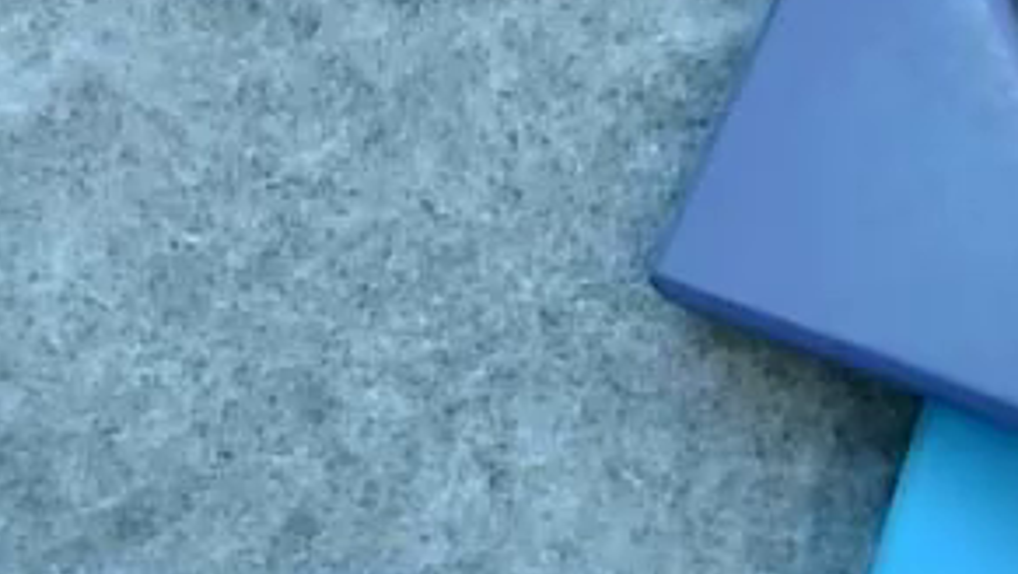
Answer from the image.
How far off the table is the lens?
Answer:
135 mm
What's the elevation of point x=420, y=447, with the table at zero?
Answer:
0 mm
